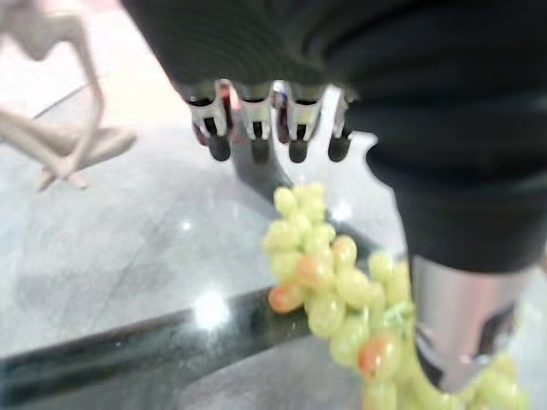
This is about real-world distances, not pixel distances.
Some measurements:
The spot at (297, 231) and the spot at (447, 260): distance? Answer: 19.1 cm
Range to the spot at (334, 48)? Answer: 5.2 cm
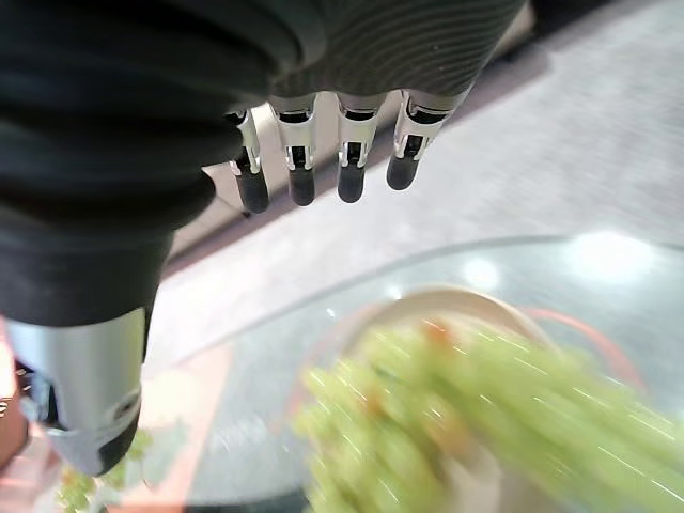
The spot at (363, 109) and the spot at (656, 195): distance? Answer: 78.5 cm
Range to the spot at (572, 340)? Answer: 23.9 cm
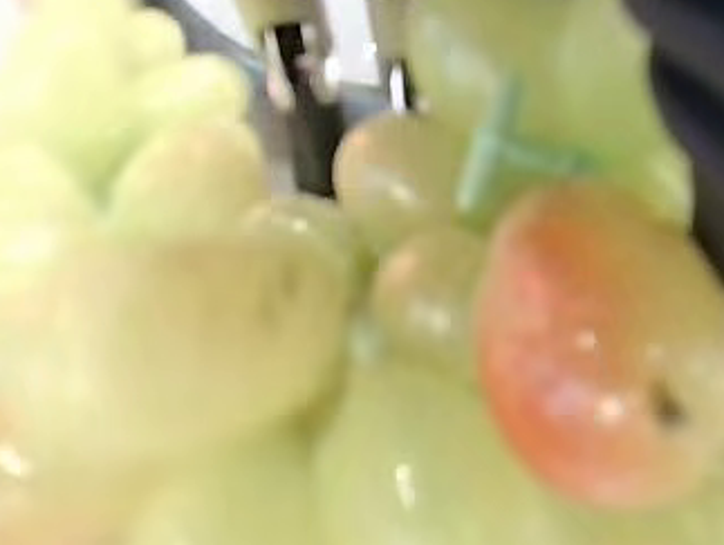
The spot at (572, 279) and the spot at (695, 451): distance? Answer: 2.2 cm
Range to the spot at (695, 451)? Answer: 6.8 cm
